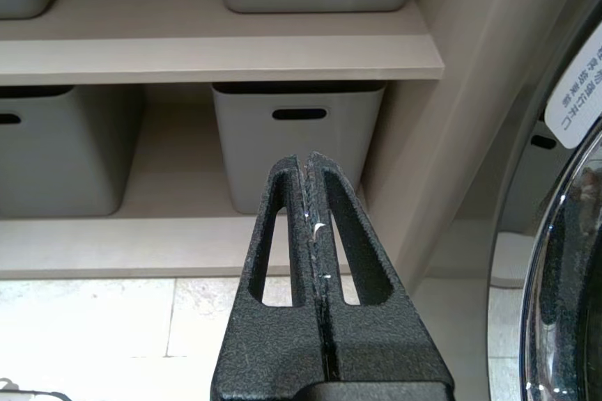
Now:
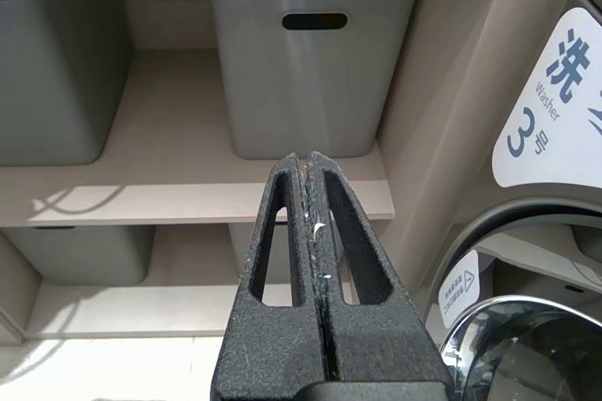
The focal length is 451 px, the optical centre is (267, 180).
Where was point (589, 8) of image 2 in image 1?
out of view
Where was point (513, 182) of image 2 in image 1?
out of view
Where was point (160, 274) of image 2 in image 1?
[137, 206]
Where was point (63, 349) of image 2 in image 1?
[15, 291]
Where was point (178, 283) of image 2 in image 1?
[159, 216]
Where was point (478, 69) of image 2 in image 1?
out of view
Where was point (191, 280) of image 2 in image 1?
[175, 212]
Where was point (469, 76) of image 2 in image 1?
out of view
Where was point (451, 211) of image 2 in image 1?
[536, 35]
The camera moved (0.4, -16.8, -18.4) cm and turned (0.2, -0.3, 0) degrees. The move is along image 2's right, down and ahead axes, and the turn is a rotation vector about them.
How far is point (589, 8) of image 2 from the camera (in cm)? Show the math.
In image 1: out of view, so can't triangulate
Estimated depth ≈ 26.5 cm
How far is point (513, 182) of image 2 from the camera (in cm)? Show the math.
In image 1: out of view, so can't triangulate
Estimated depth ≈ 35.0 cm
